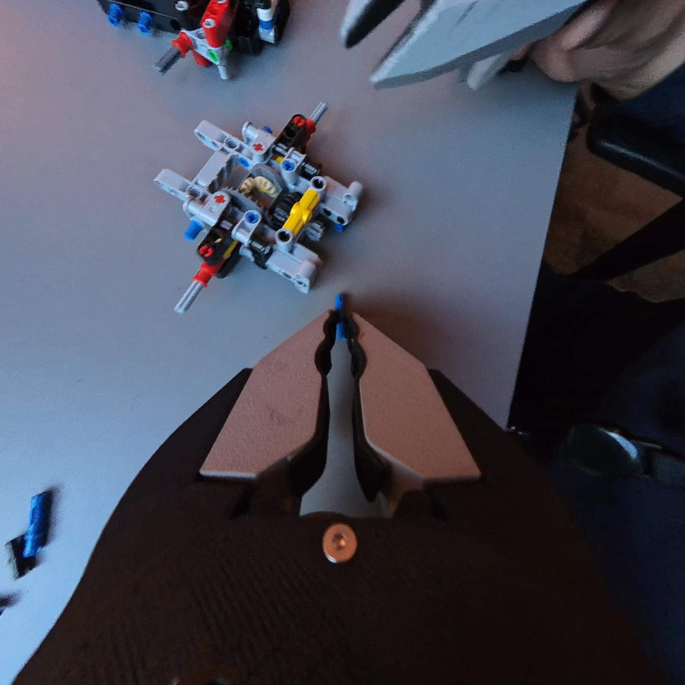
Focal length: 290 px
Q: What's the range from the camera to the point at column 153, row 609 (inches)? Just the number.
A: 1.7
Q: Work out how far the point at column 448, row 453 is from the camera's viewpoint. [inches] Just the number.
A: 2.7
Q: Quick one: depth of the grey table near column 92, row 333 (inches)? Just the number.
A: 5.5
Q: The small blue pin near column 340, row 302 is how far from the camera (inches)? Just the number.
A: 6.0
Q: Depth of the point at column 236, row 390 from the viewer (inches)? Just the number.
A: 3.4
